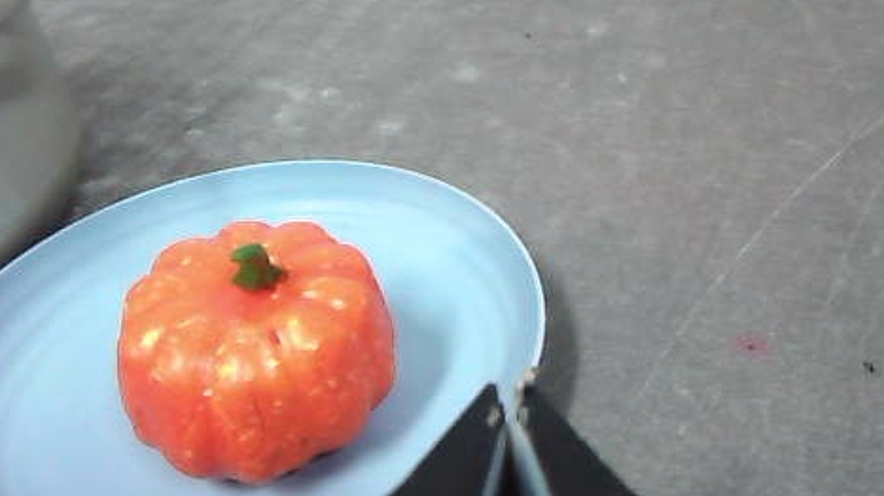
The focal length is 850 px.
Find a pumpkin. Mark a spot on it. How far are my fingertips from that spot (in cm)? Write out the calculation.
Where the fingertips would meet: pixel (508, 406), depth ≈ 13.4 cm
Pumpkin: pixel (256, 349), depth ≈ 22.6 cm
Ahead = object depth - fingertip depth = 22.6 - 13.4 = 9.2 cm
Right of the fingertips ≈ -6.7 cm
Down from the fingertips ≈ 0.3 cm
Distance = √(ahead² + right² + down²) = √(9.2² + (-6.7)² + 0.3²) = 11.4 cm
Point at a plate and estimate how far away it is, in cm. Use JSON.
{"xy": [2, 432], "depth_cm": 27.2}
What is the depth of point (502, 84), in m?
0.452
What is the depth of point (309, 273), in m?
0.246
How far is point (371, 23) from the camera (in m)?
0.526
